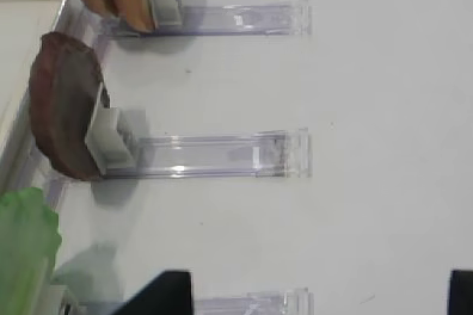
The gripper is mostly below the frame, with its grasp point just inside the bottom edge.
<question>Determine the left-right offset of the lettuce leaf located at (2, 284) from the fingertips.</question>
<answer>The lateral shift required before the jaws line up with the lettuce leaf located at (2, 284) is 0.144 metres to the left.</answer>
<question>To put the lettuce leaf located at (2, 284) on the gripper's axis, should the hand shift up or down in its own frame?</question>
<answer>In the gripper frame, the vertical direction toward the lettuce leaf located at (2, 284) is down.</answer>
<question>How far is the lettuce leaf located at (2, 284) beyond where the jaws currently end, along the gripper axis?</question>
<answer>Along where the gripper points, the separation between its tips and the lettuce leaf located at (2, 284) is 0.130 metres.</answer>
